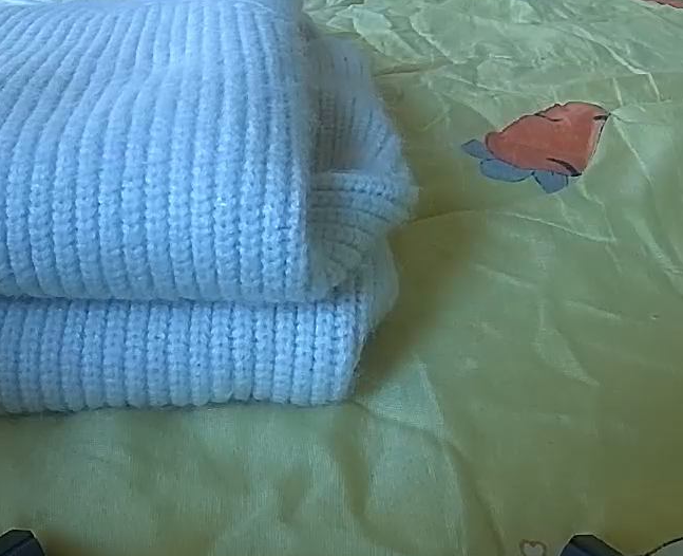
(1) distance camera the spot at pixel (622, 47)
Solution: ~44.9 centimeters
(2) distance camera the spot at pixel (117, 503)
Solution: ~14.8 centimeters
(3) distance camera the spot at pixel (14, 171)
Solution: ~14.4 centimeters
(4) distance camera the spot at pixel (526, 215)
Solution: ~25.7 centimeters
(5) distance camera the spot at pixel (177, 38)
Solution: ~19.4 centimeters
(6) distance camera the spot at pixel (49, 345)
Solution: ~16.0 centimeters
